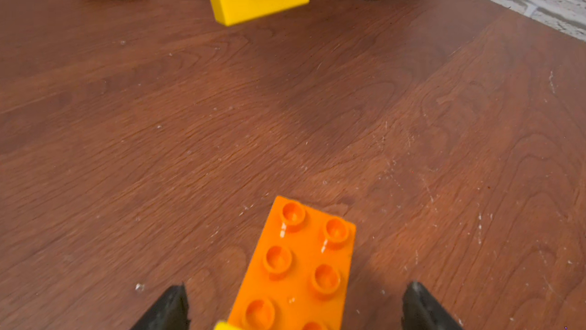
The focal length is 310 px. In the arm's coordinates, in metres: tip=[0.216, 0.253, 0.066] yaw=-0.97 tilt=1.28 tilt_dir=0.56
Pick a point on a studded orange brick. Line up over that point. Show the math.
Studded orange brick: pixel (288, 306)
Spot straight below the gripper: (298, 302)
Error right in the image ≈ -0.005 m
Error up in the image ≈ -0.007 m
Image right, in the arm's axes = (cos(yaw), sin(yaw)) = (cos(-0.97), sin(-0.97)) = (0.565, -0.825)
Image up, in the arm's axes = (-sin(yaw), cos(yaw)) = (0.825, 0.565)
Move = error right · image right + error up · image up = -0.005 · (0.565, -0.825) + (-0.007) · (0.825, 0.565) = (-0.009, 0.000) m
Target = tip + move = (0.216, 0.253) + (-0.009, 0.000) = (0.207, 0.253) m
Length of the move = √((-0.009)² + 0.000²) = 0.009 m
Lined up already (within 0.02 m)? 0.009 < 0.02, so yes
